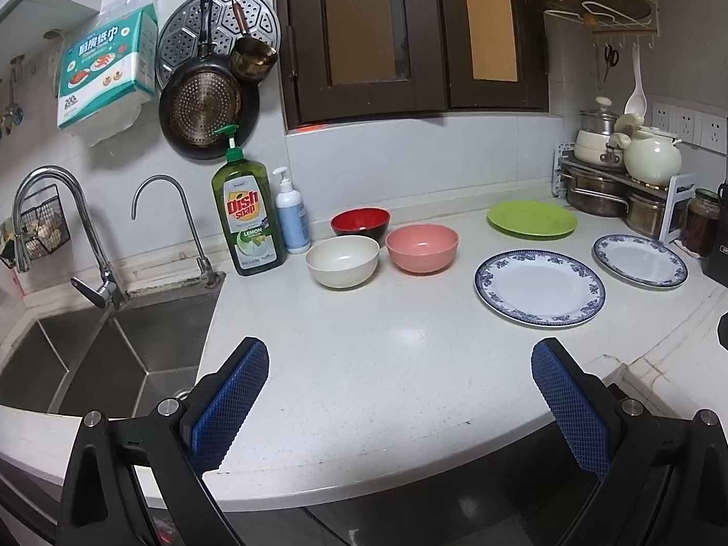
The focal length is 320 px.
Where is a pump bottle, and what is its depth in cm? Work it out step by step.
Pixel: (291, 213)
Edge pixels: (280, 167), (301, 253)
Apparent span = √((301 − 280)² + (253 − 167)²) = 89 px
Physical span ≈ 16.4 cm
Depth = focal length × physical span ÷ apparent span = 320 × 16.4 ÷ 89 = 59.0 cm
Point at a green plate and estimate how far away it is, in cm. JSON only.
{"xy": [531, 219], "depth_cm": 65.1}
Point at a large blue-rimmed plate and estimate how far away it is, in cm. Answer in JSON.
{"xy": [540, 287], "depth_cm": 43.0}
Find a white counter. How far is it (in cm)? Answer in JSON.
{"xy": [383, 364], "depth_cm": 33.1}
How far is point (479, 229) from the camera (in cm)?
63.3
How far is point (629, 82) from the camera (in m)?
0.522
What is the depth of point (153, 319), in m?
0.488
